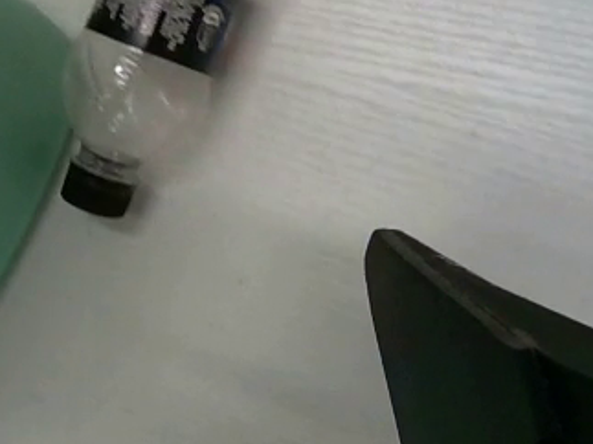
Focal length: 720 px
Question: How far away does the spot at (588, 419) sit from the point where this was shot, in metres?
Answer: Looks like 0.077 metres.

Question: Looking at this photo, what's the depth of the table @ (514, 85), in metres? Answer 'null' if you can't see it.
Answer: Roughly 0.290 metres from the viewpoint.

Question: Please verify whether the lens is less than 0.2 metres from the dark-label bottle @ (166, 21). Write 1 for yes and 0 for no. Answer 'null' if you can't see it.
Answer: 0

